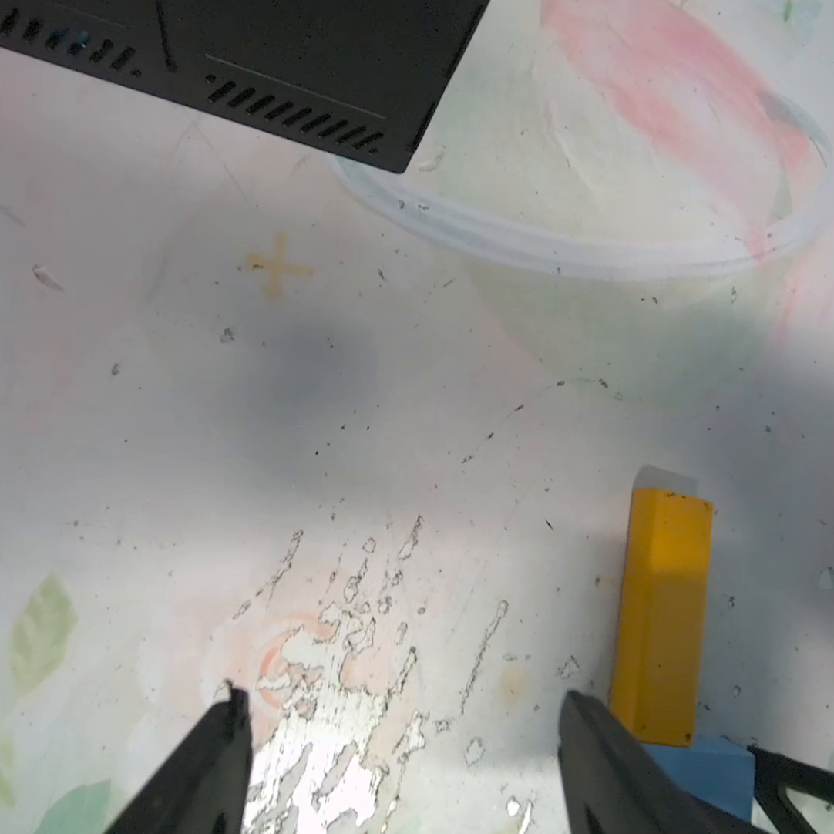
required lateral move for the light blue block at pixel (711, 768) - right
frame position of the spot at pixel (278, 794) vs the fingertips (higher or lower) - lower
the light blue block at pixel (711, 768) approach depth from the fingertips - 5.6 cm
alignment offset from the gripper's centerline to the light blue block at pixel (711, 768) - 11.7 cm to the right, 12.1 cm down
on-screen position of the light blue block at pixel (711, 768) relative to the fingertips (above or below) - below
